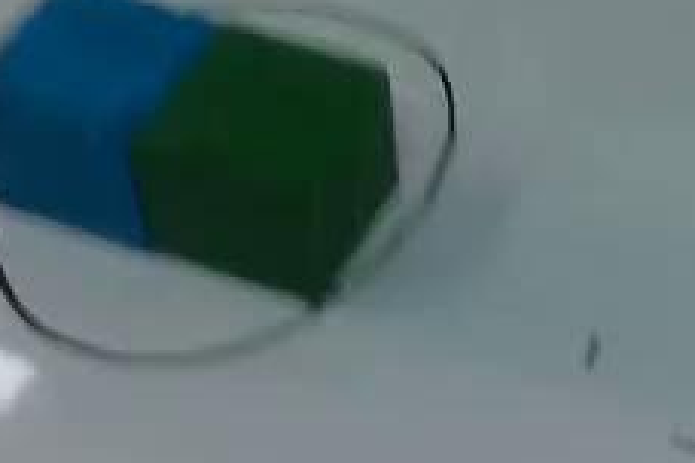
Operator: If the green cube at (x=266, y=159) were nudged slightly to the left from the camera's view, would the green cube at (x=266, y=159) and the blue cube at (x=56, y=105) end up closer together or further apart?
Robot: Closer together
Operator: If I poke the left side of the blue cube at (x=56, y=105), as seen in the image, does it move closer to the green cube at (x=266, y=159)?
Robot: Yes
